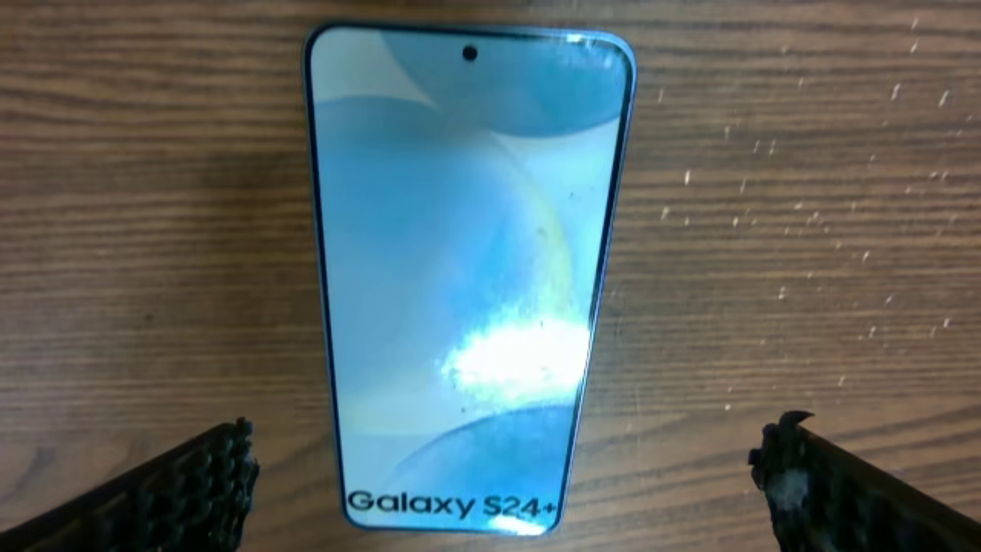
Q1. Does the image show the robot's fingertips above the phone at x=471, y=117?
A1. no

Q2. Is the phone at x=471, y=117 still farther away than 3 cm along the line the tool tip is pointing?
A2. yes

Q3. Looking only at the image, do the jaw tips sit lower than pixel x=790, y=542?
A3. no

